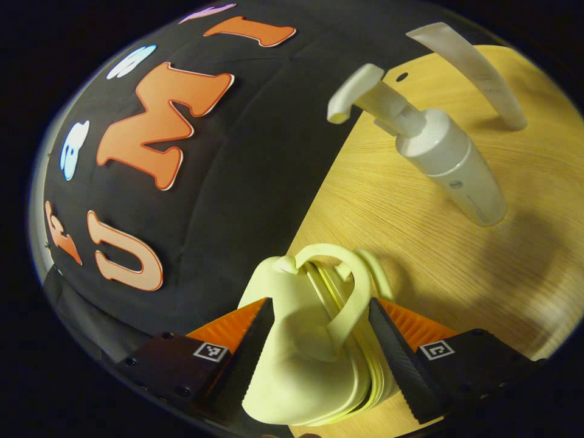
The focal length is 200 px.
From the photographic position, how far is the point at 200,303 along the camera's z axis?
0.627 m

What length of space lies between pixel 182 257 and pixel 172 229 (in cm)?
11.2

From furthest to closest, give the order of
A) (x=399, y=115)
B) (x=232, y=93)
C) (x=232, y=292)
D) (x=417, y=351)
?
(x=232, y=292) → (x=232, y=93) → (x=399, y=115) → (x=417, y=351)

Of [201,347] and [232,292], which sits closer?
[201,347]

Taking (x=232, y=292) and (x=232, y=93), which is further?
(x=232, y=292)

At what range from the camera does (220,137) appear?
47.0 cm

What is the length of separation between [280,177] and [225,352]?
507 mm

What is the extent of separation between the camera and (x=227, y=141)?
47.8cm

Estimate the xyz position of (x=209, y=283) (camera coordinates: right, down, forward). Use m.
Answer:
(-0.296, 0.249, 0.607)

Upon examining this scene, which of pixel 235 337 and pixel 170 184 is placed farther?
pixel 170 184

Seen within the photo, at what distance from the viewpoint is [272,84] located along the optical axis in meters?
0.435

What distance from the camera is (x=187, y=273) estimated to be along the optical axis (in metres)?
0.579

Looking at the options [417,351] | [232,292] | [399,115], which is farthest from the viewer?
[232,292]

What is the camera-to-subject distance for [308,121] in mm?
495

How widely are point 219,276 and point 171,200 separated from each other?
1.050ft

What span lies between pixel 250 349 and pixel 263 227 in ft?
1.648

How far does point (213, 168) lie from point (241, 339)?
1.659 feet

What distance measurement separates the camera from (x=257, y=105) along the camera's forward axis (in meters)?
0.456

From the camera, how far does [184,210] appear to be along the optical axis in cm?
50.7

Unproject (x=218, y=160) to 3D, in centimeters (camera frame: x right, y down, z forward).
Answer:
(-20.6, -18.0, 49.0)

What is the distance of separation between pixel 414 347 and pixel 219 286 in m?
0.667

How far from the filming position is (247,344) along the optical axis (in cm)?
8.5

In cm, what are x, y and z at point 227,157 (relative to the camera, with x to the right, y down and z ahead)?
(-18.2, -18.8, 49.1)
